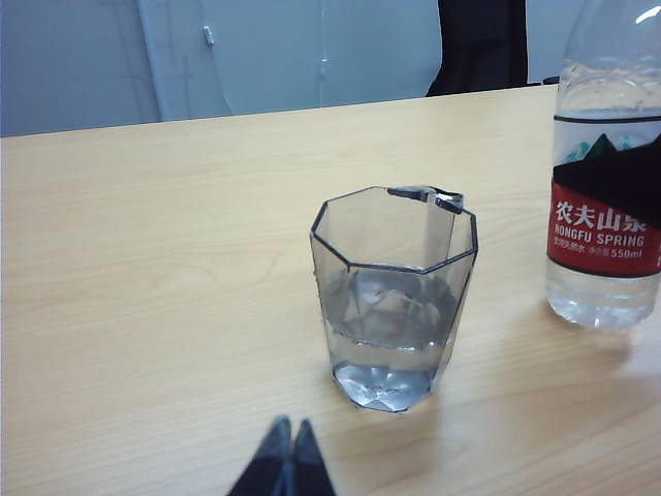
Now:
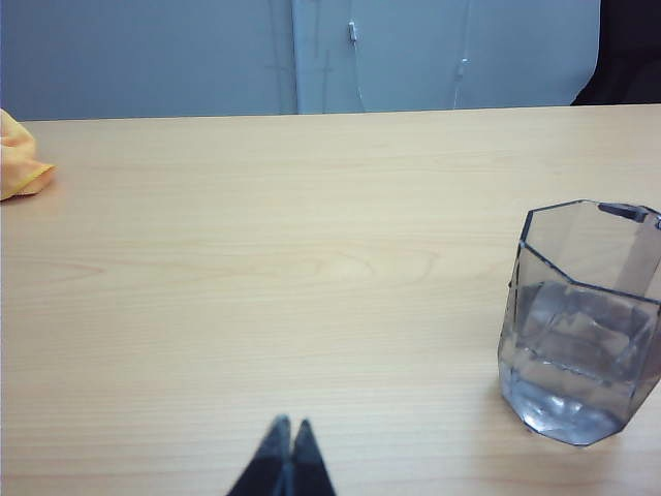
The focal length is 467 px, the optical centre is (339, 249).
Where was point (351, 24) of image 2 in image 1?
[206, 28]
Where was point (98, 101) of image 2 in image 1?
out of view
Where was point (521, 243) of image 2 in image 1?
[311, 233]
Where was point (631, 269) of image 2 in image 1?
[426, 244]
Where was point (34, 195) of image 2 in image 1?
out of view
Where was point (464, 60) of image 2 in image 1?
[324, 60]
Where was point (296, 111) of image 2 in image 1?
[160, 119]
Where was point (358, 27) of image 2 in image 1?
[213, 30]
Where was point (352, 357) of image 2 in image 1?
[189, 368]
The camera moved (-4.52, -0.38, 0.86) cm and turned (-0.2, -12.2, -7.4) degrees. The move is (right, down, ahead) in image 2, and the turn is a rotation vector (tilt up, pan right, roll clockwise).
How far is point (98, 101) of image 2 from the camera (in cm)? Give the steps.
Match in image 1: out of view, so can't triangulate
Depth ≈ 168.8 cm
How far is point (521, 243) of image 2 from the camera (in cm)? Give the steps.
Match in image 1: (311, 233)
Lens distortion: small
Without the rotation = (311, 233) rotated by (0.2, 12.2, 7.4) degrees = (413, 234)
Shift in x = 413 - 521 = -108 px
Pixels from centre = 413 - 339 = 74 px
Depth = (focal length · move right - pixels from centre · move ahead) / shift = (467 · (-4.52) - 74 · 0.86) / (-108) = (-2110.84 - 63.64) / (-108) = -2174.48 / (-108) = 20.1 cm
